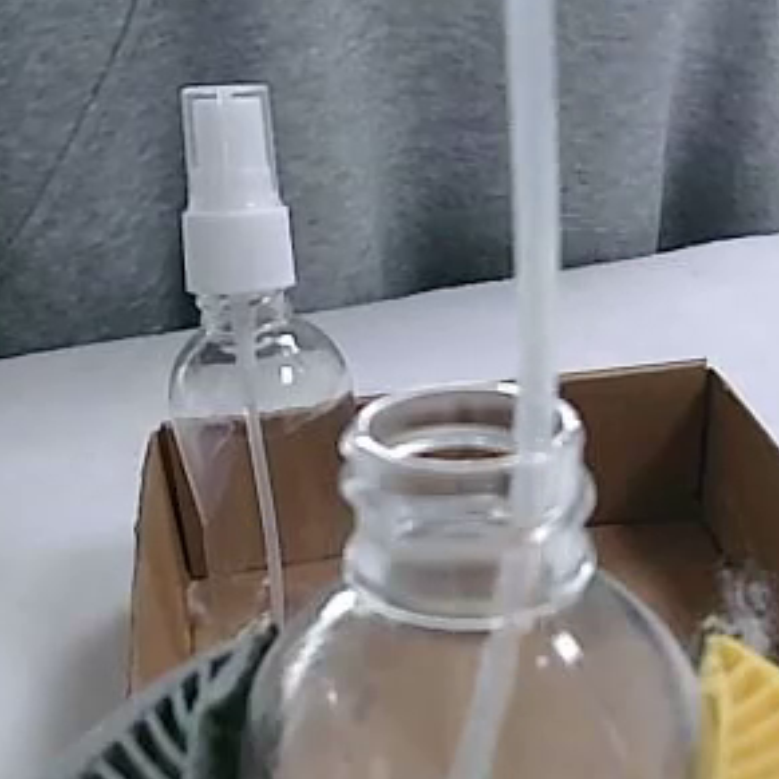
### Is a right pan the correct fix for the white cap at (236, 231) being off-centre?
no

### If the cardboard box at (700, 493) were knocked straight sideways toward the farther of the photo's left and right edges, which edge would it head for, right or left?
left

